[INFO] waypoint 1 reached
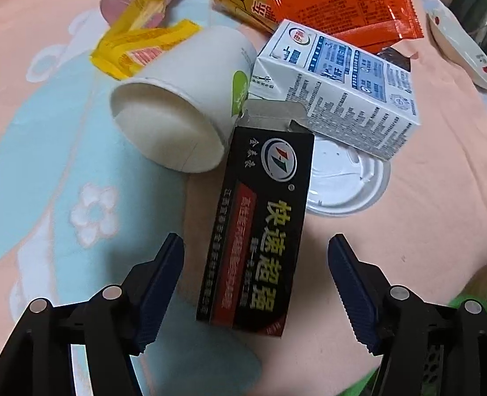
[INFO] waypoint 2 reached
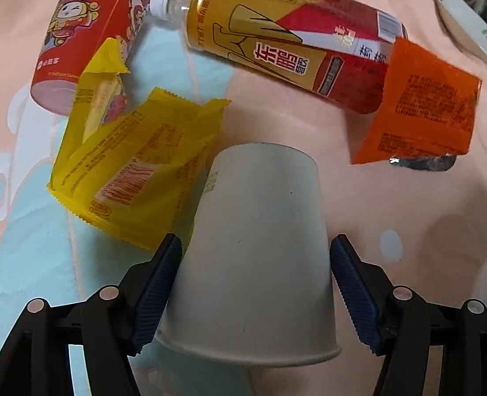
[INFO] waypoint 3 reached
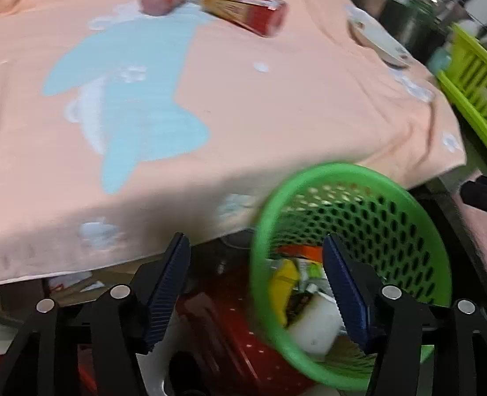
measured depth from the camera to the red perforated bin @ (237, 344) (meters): 0.426
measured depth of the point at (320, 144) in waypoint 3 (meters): 0.291
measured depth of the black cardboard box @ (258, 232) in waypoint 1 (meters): 0.131
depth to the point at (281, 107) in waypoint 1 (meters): 0.154
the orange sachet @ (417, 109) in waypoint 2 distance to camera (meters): 0.136
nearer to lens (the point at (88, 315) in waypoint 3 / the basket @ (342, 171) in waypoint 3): point at (88, 315) in waypoint 3
